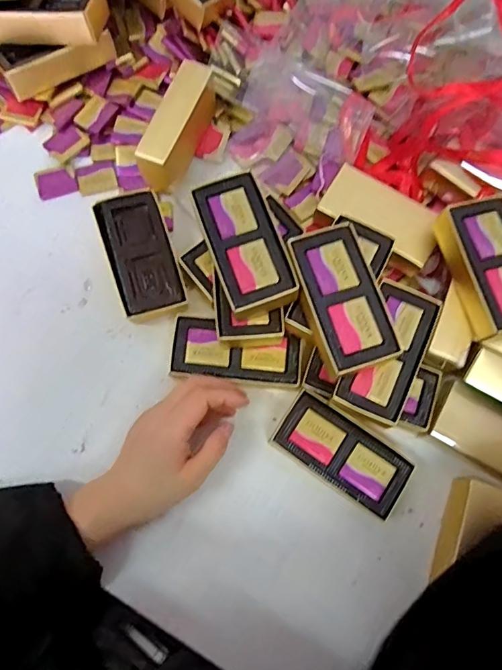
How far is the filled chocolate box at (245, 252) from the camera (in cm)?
38.3
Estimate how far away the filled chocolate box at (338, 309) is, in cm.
37.4
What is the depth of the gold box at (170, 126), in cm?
45.6
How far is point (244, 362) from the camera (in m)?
0.40
